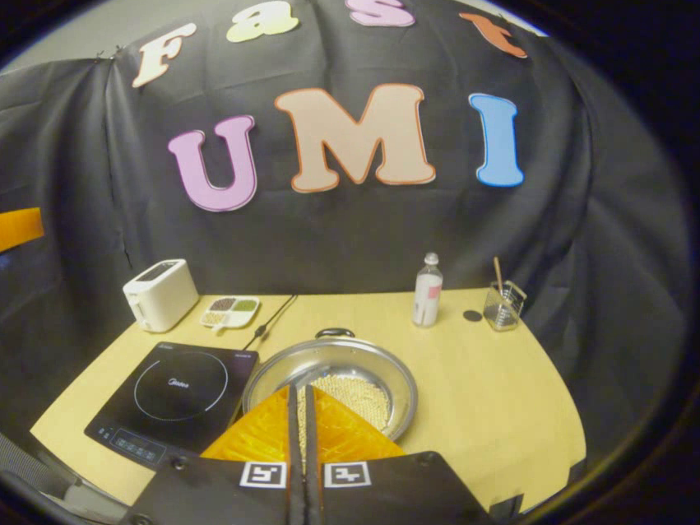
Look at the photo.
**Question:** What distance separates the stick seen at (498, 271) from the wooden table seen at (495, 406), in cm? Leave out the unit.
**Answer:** 39.4

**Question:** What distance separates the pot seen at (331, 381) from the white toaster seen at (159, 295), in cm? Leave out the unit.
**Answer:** 51.2

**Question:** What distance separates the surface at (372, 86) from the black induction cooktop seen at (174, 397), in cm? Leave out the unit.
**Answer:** 90.7

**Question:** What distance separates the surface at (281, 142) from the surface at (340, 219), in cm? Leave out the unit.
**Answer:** 28.3

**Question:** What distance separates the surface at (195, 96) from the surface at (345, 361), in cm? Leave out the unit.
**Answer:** 85.5

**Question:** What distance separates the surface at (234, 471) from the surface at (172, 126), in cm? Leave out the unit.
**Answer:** 83.1

